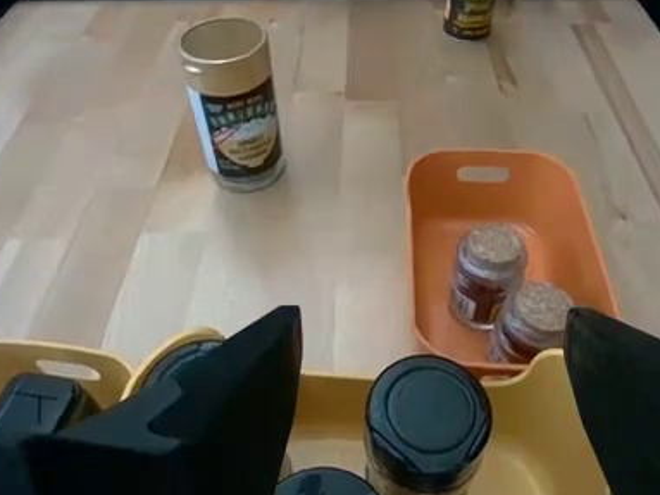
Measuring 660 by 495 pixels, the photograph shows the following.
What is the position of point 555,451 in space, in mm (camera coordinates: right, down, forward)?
(105, 94, 254)

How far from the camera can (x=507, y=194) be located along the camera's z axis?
14.57 inches

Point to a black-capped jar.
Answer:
(424,419)

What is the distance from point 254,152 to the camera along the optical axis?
0.397m

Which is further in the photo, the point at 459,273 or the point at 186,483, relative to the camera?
the point at 459,273

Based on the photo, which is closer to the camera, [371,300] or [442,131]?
[371,300]

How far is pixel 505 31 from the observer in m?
0.566

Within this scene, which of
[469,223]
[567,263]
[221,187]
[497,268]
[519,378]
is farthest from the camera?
[221,187]

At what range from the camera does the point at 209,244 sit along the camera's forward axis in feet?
1.293

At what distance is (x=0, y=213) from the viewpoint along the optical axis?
1.394 ft

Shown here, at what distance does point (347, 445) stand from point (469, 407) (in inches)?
4.80

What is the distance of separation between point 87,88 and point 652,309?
0.503 meters

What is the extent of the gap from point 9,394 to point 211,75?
0.686 ft

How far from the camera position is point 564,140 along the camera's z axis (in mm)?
450

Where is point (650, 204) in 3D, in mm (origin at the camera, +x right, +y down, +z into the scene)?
(238, -32, 397)

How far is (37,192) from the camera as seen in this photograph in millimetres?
437

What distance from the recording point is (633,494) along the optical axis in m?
0.078
